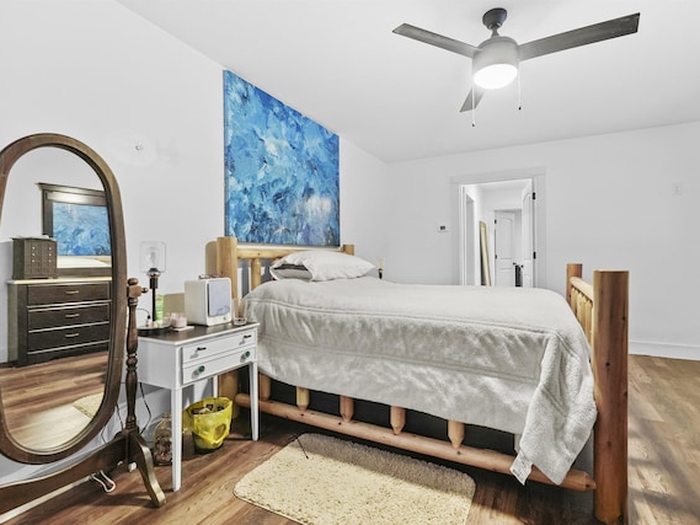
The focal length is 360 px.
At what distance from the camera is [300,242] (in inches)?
126

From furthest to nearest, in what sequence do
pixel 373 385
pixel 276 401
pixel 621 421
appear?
pixel 276 401 → pixel 373 385 → pixel 621 421

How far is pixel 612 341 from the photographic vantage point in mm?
1279

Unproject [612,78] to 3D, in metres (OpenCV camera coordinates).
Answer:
(1.92, -1.35, 2.54)

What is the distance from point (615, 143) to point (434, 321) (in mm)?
3567

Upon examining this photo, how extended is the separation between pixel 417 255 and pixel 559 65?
2.82 meters

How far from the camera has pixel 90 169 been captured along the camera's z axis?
5.22 feet

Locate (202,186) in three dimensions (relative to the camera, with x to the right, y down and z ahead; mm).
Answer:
(-936, -487, 2336)

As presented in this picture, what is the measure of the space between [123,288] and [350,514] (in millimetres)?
1357

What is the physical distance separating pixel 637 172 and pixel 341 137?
3.16m

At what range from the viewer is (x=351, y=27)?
6.61 ft

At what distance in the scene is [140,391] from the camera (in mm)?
2008

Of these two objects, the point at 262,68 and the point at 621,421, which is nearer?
the point at 621,421

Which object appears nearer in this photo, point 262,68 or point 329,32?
point 329,32

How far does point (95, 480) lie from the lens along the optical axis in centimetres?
169

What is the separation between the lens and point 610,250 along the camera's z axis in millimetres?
3775

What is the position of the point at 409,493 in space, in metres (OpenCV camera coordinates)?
(0.26, 0.99, 1.53)

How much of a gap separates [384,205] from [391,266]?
33.1 inches

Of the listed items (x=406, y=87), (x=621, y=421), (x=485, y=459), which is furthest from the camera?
(x=406, y=87)

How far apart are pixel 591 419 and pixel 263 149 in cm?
260

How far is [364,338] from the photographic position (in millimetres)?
1817

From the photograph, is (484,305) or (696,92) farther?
(696,92)

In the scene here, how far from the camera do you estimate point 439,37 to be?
172 cm
